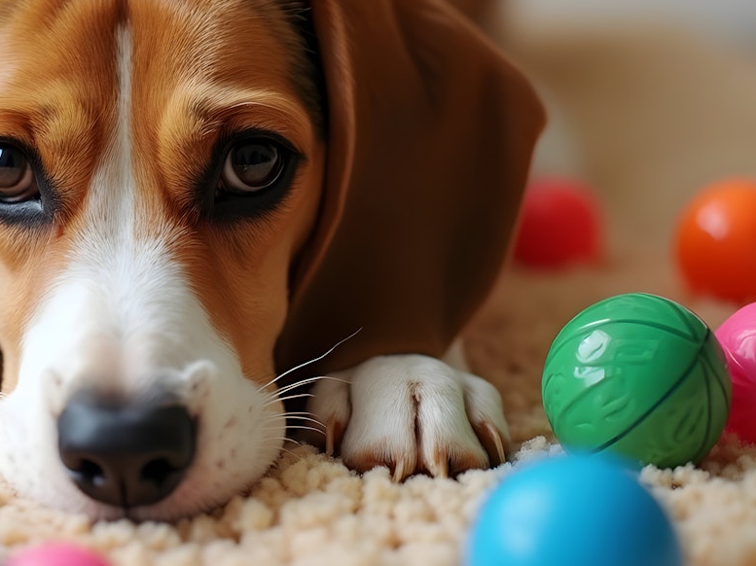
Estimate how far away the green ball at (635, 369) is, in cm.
62.2
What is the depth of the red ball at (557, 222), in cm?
83.6
